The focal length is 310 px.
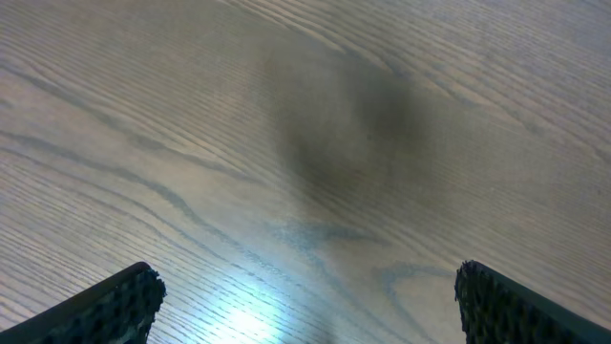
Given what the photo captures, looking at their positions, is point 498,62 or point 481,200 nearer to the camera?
point 481,200

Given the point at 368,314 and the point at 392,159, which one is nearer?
the point at 368,314

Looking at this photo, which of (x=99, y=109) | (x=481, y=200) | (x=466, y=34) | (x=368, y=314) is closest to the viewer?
(x=368, y=314)

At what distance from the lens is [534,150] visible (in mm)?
339

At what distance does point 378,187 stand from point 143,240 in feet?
0.820

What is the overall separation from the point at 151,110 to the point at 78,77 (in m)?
0.099

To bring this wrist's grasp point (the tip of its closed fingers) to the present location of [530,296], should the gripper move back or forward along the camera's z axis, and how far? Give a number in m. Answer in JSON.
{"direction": "back", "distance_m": 0.025}

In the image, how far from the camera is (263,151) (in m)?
0.338

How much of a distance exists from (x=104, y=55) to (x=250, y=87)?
7.10 inches

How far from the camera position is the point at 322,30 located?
373mm

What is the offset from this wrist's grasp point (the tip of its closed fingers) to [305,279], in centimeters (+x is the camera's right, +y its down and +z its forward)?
(-0.1, 7.3, 21.4)

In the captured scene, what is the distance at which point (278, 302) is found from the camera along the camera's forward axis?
0.998ft

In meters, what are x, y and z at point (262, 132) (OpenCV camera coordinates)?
(-0.051, -0.045, 0.343)

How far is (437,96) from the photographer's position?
13.92 inches

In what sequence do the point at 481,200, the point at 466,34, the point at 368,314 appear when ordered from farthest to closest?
the point at 466,34, the point at 481,200, the point at 368,314

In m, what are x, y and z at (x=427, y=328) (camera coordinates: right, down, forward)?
(0.116, 0.151, 0.299)

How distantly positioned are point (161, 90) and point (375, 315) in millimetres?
335

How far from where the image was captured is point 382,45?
1.208ft

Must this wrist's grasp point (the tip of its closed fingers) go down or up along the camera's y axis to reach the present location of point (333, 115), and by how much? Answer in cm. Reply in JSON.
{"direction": "up", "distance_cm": 9.8}

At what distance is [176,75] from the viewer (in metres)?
0.358

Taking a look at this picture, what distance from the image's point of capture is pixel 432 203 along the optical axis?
32.6 centimetres

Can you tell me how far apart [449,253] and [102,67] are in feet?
1.442

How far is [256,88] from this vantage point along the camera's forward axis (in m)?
0.355

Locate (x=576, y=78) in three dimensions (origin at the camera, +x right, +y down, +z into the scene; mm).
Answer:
(314, -110, 359)

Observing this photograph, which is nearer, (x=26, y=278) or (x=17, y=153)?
(x=26, y=278)

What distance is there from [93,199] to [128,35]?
19.9cm

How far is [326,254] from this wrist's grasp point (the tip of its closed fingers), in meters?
0.226
